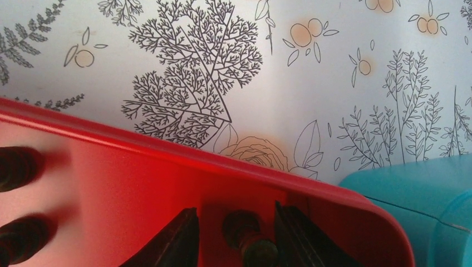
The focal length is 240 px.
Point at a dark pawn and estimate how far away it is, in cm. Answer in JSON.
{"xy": [20, 166], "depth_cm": 8.6}
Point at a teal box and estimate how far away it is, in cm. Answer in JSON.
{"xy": [420, 190], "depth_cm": 9.2}
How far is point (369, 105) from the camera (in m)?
0.134
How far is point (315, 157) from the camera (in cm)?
12.5
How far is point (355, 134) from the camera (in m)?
0.131
